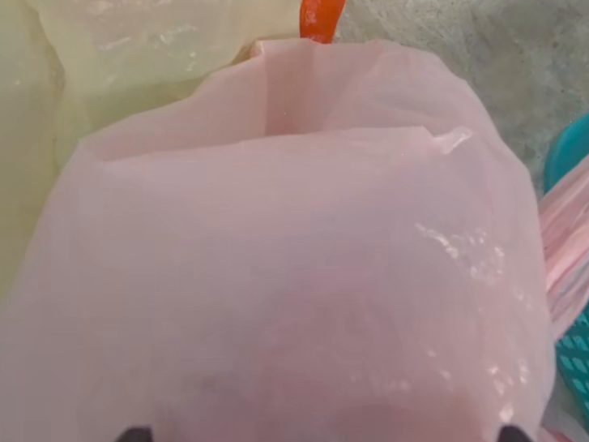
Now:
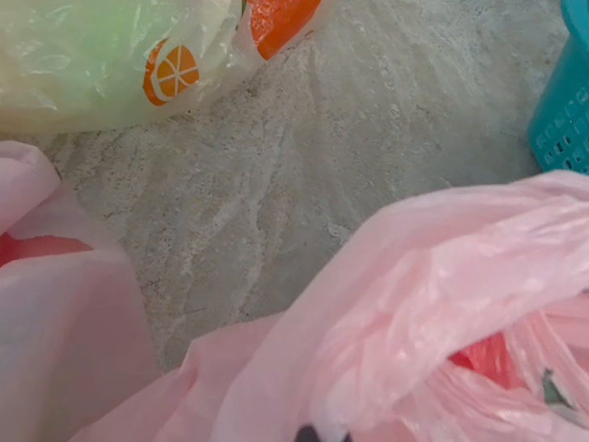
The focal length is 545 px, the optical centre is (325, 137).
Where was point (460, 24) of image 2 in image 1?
[452, 11]
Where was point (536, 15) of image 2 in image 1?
out of view
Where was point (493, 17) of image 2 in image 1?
out of view
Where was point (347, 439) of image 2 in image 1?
moved
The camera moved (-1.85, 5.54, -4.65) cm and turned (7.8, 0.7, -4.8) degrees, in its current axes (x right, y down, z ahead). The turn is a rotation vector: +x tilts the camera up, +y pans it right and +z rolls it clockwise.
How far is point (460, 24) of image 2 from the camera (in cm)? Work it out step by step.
In image 1: (452, 11)
Lens distortion: small, but non-square pixels can throw off triangulation
Estimated depth ~ 38.8 cm
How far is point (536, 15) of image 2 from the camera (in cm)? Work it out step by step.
In image 1: out of view, so can't triangulate
Estimated depth ~ 41.3 cm
